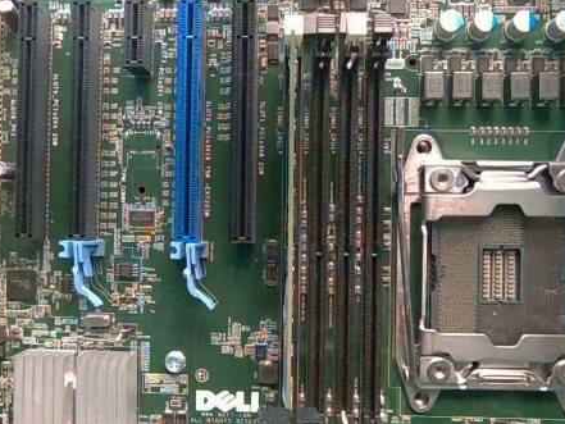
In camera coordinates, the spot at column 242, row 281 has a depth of 19.2 cm.
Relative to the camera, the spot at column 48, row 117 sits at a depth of 19.4 cm.
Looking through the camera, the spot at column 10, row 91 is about 19.7 cm away.
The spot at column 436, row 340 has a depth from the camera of 18.4 cm.
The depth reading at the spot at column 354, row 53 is 18.5 cm.
